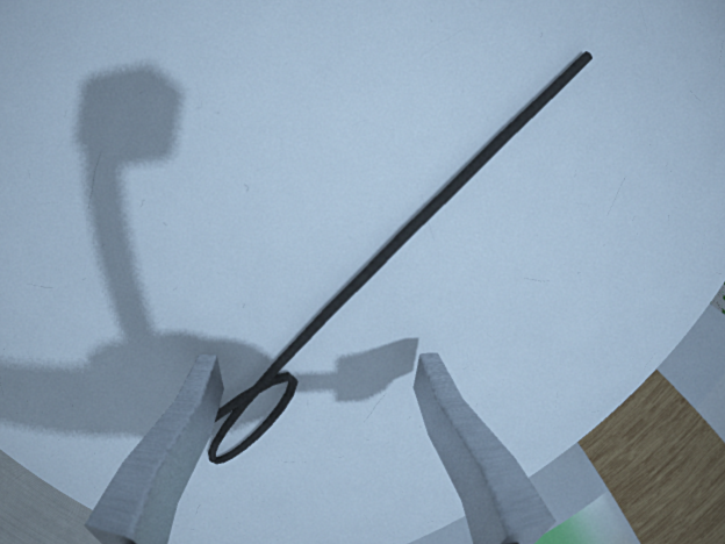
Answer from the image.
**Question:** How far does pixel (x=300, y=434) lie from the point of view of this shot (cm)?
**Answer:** Roughly 18.4cm.

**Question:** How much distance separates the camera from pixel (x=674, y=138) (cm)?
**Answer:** Roughly 14.8cm.

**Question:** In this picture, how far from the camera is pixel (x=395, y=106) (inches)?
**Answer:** Roughly 4.8in.

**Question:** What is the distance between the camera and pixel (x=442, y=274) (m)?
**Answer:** Roughly 0.155m.

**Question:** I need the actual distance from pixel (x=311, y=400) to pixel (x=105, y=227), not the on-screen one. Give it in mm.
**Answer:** Roughly 129mm.

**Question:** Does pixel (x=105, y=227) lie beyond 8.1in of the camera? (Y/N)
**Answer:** N.

